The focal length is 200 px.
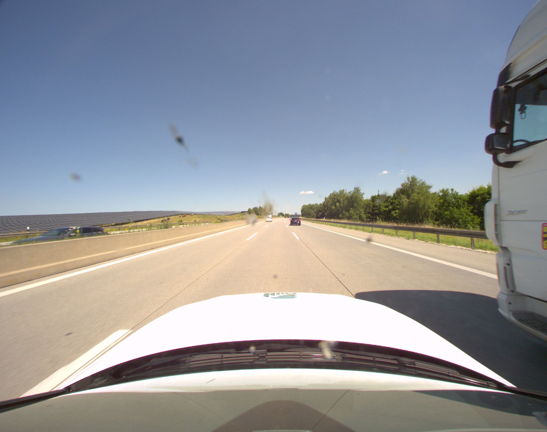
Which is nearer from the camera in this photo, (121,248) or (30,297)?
(30,297)

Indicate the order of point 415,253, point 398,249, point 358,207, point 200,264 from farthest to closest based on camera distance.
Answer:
point 358,207 > point 398,249 > point 415,253 > point 200,264

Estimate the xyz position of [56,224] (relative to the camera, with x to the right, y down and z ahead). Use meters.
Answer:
(-58.75, 2.62, 54.53)

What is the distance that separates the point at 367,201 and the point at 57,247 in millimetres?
68755

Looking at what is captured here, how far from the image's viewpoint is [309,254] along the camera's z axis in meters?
8.21

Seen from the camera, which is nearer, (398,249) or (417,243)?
(398,249)

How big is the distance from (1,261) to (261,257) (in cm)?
650

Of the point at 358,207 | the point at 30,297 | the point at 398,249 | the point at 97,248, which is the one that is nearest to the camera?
the point at 30,297

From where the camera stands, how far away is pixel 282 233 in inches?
727

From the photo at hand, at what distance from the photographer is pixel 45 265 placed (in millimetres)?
5606

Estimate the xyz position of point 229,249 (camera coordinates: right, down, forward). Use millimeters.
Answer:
(-2242, 1615, 9667)

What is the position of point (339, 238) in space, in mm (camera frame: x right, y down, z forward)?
(4178, 1569, 13772)

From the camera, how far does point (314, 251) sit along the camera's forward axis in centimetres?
877

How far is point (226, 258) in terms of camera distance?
758 cm

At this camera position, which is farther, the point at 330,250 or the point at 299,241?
the point at 299,241

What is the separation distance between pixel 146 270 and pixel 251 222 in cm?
4010

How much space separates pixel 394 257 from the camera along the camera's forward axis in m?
7.35

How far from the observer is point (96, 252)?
717 centimetres

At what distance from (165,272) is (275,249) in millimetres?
4767

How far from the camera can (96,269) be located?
6.15 meters

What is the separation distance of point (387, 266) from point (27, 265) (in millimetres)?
9633

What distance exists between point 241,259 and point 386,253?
5.74 metres

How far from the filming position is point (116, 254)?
7982 mm
